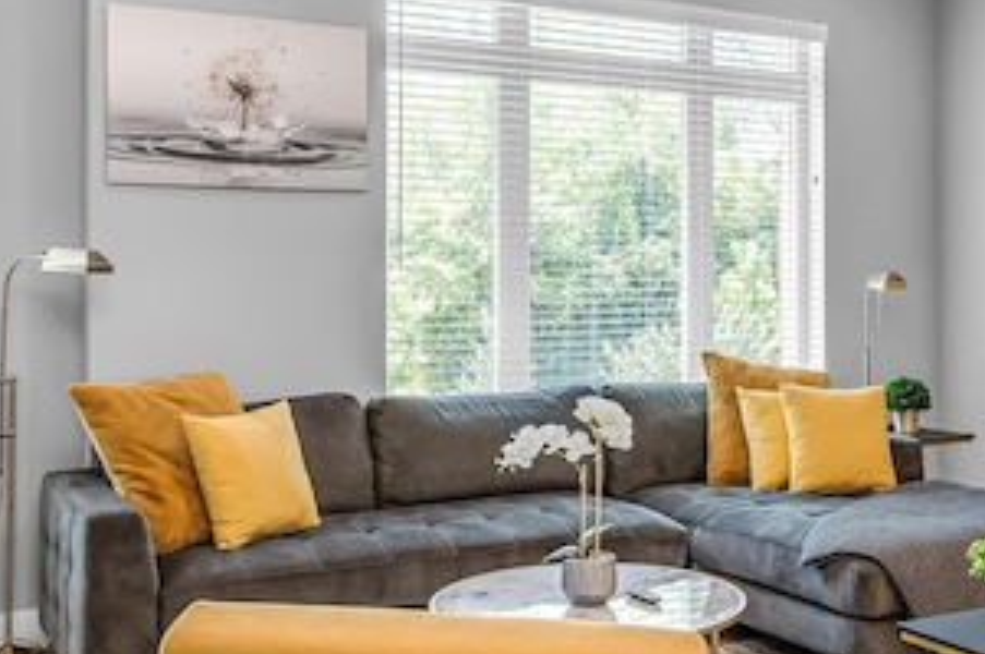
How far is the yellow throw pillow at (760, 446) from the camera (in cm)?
471.5
